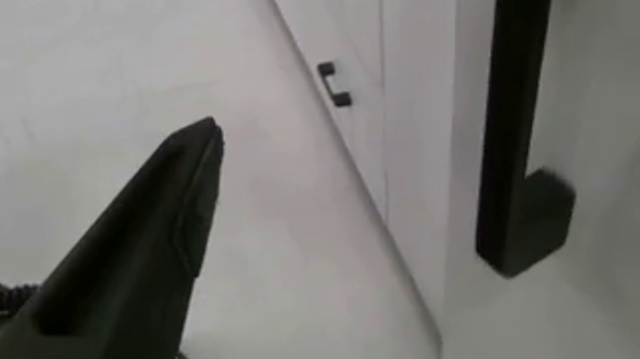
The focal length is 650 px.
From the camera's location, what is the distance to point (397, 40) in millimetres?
587

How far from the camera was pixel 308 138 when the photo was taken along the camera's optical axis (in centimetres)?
111.6

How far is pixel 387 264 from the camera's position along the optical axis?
89.0cm

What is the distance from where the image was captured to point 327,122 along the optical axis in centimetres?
114.1

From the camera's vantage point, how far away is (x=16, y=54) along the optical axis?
145.0 cm

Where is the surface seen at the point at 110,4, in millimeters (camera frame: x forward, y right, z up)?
(1556, -485, 407)

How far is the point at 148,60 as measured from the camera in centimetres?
136.4

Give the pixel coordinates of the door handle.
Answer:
(519, 34)

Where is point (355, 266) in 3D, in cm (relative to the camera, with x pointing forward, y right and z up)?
(89.9, 4.9, -11.9)

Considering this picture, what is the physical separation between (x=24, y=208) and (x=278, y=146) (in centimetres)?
40.8

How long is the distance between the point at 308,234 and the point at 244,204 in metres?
0.126

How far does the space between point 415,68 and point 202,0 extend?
3.518 ft

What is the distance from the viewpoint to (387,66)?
0.643 metres

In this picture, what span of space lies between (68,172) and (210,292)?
38.8 cm

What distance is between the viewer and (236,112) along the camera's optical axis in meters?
1.197
